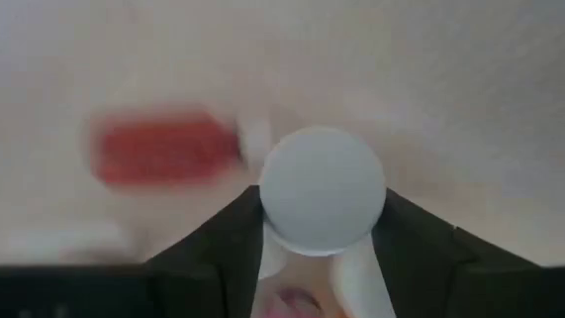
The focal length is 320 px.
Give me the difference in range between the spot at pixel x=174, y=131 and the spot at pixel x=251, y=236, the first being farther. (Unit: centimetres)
Around 12.7cm.
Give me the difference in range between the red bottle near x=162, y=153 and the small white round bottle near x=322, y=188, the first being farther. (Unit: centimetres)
Around 11.7cm.
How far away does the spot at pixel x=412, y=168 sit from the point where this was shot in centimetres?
Around 20.4cm.
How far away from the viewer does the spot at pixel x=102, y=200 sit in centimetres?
Around 20.8cm.
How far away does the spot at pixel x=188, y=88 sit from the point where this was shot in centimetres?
Around 21.4cm.
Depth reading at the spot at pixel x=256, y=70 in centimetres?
Around 21.4cm.
